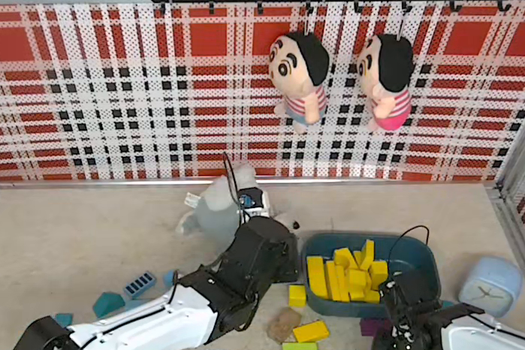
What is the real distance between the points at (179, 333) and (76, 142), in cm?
73.5
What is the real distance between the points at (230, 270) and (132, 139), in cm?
60.6
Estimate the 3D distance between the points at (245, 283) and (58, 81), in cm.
64.2
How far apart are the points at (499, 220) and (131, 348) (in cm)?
95.7
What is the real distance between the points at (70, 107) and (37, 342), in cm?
73.1
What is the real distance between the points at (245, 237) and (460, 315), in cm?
28.1
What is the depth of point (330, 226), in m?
1.166
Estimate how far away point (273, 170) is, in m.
1.280
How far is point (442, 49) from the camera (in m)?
1.030
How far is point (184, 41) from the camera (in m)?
1.013
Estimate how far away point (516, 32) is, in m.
0.998
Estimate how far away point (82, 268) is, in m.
1.086
